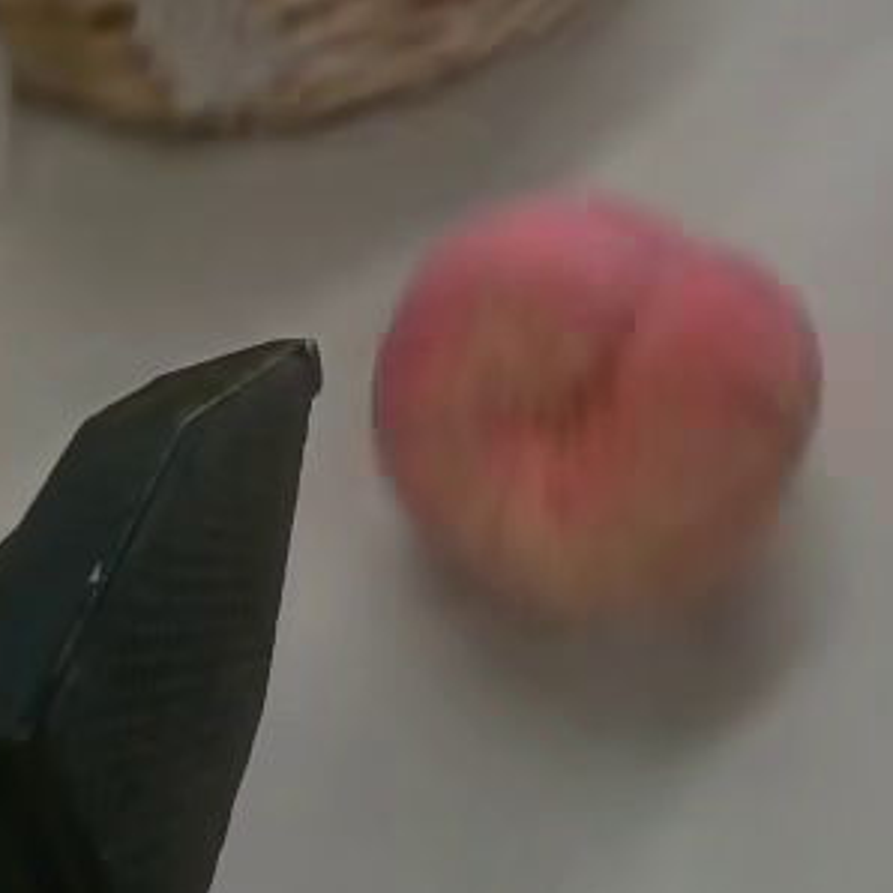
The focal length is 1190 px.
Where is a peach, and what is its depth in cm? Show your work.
Location: (594, 397)
Edges: (394, 318), (777, 497)
Size in the image = sqrt((777 - 394)^2 + (497 - 318)^2) = 423 px
Actual size: about 5.5 cm
Depth = focal length * actual size / size in the image = 1190 * 5.5 / 423 = 15.5 cm
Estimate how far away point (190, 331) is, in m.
0.220
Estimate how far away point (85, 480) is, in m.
0.072
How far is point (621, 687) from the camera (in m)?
0.174
